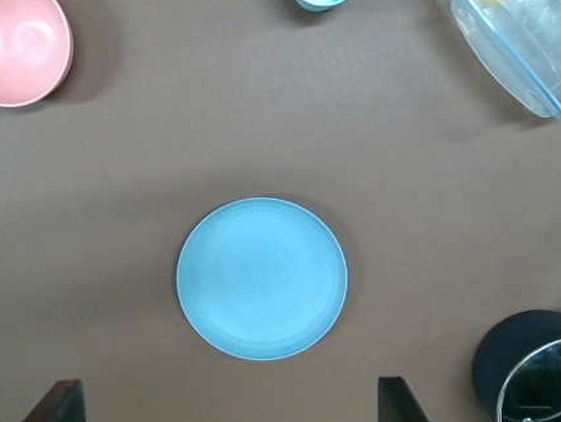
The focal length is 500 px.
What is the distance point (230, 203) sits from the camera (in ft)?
1.932

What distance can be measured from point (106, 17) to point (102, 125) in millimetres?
121

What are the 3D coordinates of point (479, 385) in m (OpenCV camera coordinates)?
(0.241, 0.212, 0.614)

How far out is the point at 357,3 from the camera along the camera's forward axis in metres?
0.547

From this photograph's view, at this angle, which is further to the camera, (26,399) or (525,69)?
(26,399)

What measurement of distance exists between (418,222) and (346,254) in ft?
0.305

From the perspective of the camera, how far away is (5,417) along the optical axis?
2.090 feet

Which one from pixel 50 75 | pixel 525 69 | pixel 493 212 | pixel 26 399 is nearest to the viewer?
pixel 525 69

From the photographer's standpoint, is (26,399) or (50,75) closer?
(50,75)

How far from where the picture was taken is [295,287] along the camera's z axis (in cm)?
60.7

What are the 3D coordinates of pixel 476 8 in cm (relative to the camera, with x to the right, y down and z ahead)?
(18.8, -19.5, 47.9)

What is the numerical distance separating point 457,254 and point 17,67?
0.550m

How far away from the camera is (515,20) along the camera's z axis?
0.495 metres

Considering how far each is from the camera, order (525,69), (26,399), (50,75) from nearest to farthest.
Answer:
(525,69) < (50,75) < (26,399)

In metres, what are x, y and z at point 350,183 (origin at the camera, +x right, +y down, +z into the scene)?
(0.081, -0.032, 0.586)

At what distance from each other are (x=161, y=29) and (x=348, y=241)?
1.067ft

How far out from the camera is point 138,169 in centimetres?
58.0

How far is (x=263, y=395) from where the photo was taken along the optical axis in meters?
0.635

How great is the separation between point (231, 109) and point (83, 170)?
19.0 cm

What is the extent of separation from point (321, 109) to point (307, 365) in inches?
12.43

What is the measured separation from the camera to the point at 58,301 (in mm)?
609

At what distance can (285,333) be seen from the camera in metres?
0.615

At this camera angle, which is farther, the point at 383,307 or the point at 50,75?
the point at 383,307
